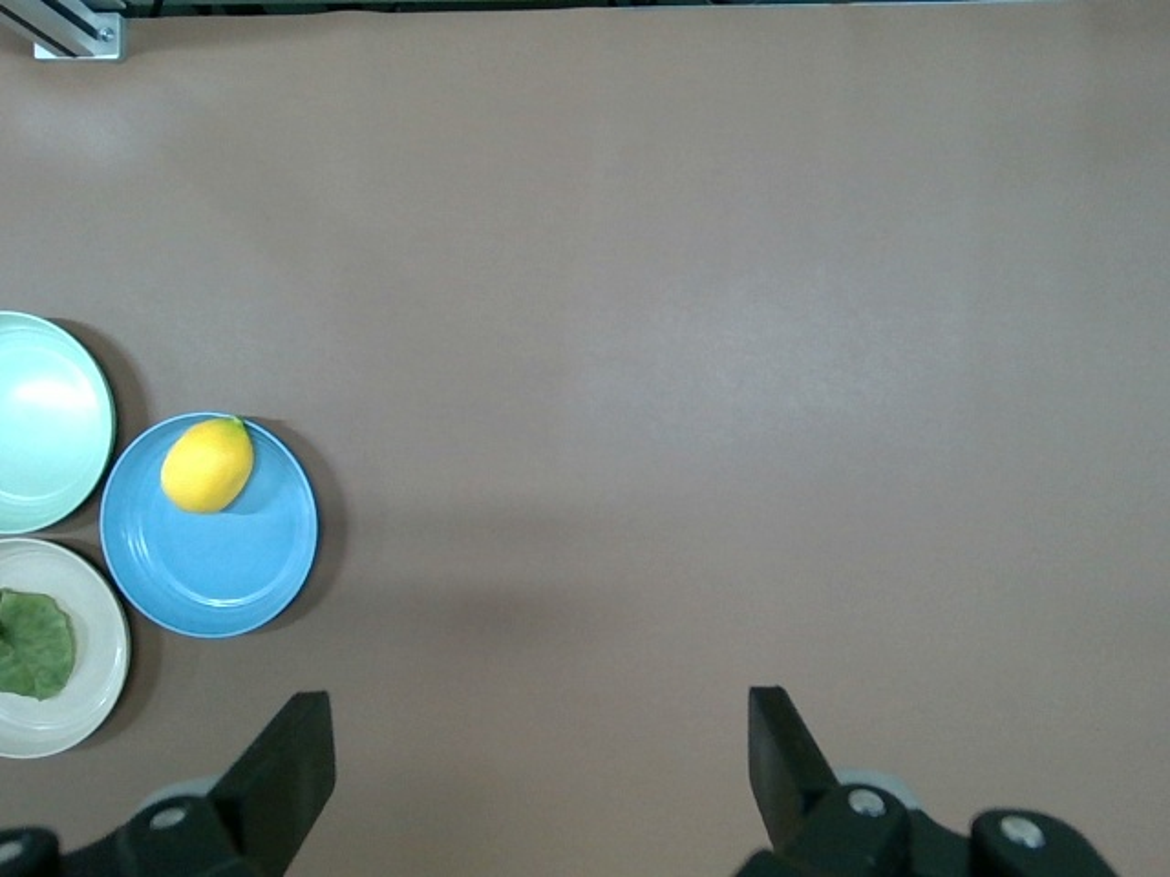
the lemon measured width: 8.2cm
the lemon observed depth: 58.3cm
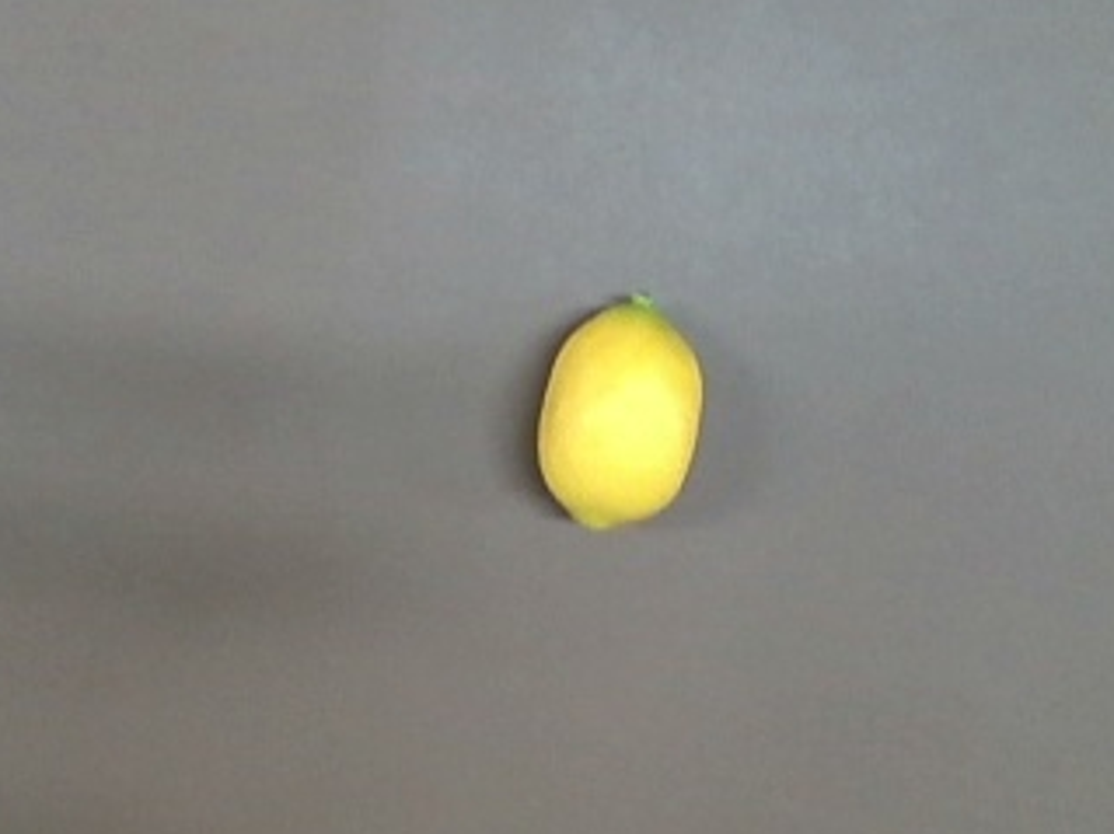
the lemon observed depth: 51.5cm
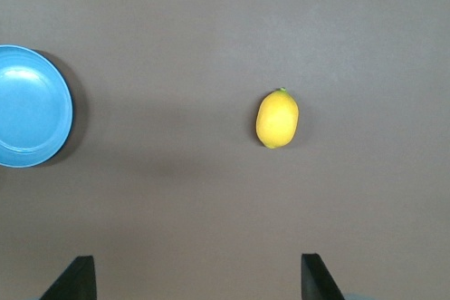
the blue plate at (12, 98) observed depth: 57.8cm
